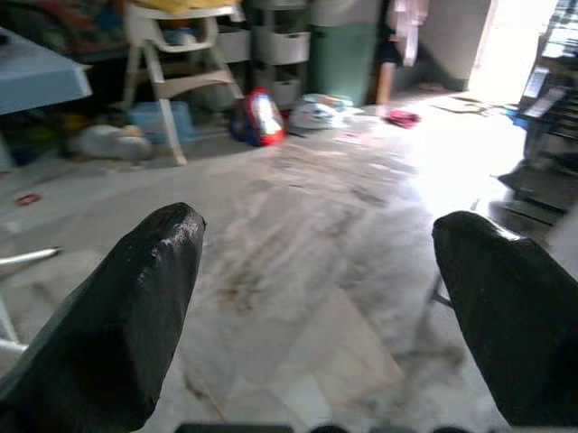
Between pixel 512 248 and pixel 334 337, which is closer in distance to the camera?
pixel 512 248

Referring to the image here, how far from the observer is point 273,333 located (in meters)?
0.984

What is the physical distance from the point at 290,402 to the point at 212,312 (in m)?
0.334

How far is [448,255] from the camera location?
0.096 meters

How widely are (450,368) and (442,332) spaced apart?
4.10 inches

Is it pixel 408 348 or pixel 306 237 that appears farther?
pixel 306 237

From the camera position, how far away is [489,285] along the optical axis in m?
0.076

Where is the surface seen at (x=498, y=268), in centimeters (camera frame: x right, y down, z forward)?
(4.2, 1.1, 7.3)

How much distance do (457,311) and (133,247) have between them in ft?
0.258

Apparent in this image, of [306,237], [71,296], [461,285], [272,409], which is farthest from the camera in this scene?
[306,237]

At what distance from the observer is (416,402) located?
33.14 inches

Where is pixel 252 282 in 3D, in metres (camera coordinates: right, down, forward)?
(-0.114, 0.214, 1.133)

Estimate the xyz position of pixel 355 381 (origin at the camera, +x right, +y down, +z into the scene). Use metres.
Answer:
(0.159, 0.404, 0.881)

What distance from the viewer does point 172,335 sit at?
0.082 m

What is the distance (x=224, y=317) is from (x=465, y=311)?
999 millimetres

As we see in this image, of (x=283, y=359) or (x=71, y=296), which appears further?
(x=283, y=359)

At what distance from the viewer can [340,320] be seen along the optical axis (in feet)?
3.338

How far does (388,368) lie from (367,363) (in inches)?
2.11

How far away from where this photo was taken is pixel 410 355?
3.064 feet

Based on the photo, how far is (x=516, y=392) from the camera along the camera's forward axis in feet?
0.229

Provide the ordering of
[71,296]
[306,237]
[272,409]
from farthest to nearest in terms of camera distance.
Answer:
[306,237], [272,409], [71,296]

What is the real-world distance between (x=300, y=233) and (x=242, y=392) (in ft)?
1.991

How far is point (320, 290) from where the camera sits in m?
1.110
